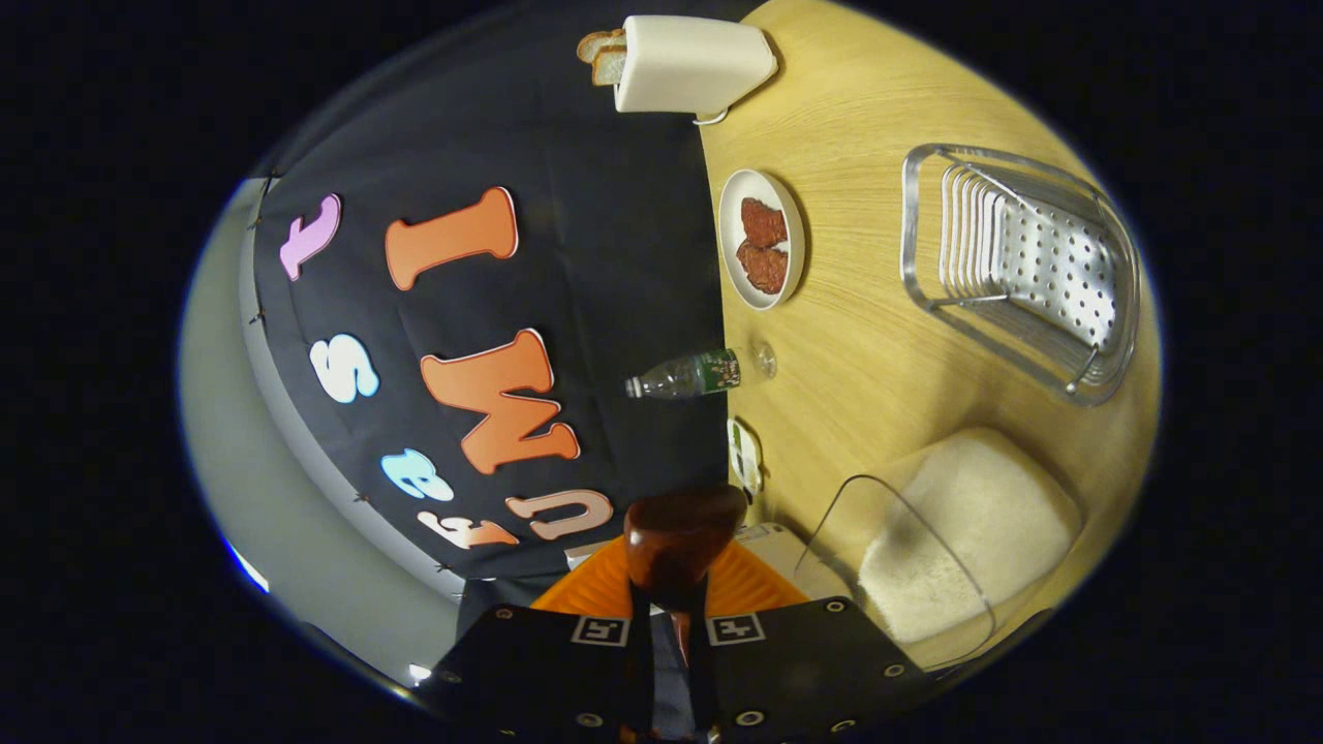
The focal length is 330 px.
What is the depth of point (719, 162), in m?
0.421
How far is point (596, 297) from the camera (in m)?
0.618
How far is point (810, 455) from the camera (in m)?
0.435
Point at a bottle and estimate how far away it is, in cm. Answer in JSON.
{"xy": [705, 373], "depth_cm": 44.2}
